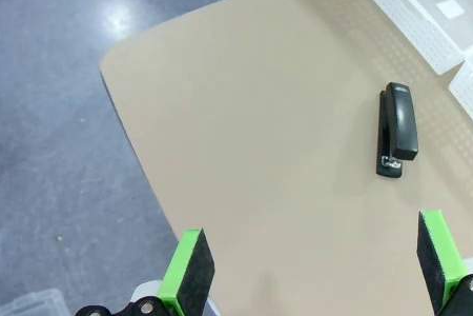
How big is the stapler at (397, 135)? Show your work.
Physical size ≈ 11.9 cm
Opposite edges: (396, 177), (400, 84)
Size in the image = √((400 − 396)² + (177 − 84)²) = 93 px
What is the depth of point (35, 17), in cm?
155.8
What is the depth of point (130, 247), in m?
1.19
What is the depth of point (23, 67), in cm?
142.6
